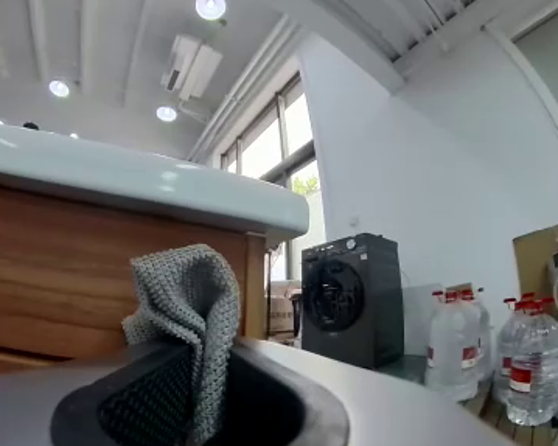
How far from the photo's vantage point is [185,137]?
7.14m

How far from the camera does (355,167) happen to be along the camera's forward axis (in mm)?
2613

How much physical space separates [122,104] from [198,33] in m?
3.68

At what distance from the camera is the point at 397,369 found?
1.32 m

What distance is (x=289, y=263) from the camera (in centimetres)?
358.6

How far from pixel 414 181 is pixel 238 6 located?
4.48 meters

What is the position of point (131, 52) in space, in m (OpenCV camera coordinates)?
(-3.504, -4.552, 4.398)

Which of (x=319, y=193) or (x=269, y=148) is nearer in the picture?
(x=319, y=193)

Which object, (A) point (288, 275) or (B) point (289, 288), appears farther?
(A) point (288, 275)

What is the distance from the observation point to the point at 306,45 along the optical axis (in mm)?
3568

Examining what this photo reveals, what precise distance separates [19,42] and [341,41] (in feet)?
26.11

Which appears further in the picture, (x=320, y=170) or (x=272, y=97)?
(x=272, y=97)

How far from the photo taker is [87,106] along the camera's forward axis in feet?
16.96

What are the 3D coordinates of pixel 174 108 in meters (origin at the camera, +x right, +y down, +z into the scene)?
(-2.739, -3.267, 5.646)

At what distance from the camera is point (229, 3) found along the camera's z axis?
3530 mm

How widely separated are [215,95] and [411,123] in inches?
203.00

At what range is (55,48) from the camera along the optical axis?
3.49 meters

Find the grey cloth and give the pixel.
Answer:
(195, 302)
